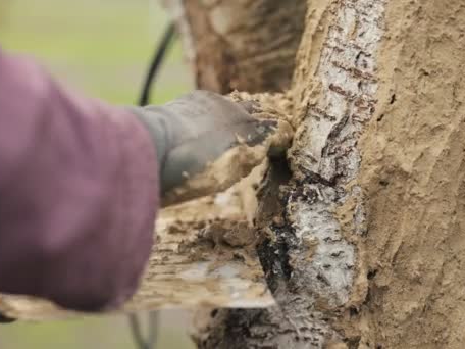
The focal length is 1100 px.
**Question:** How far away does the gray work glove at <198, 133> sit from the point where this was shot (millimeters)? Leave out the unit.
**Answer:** 1177

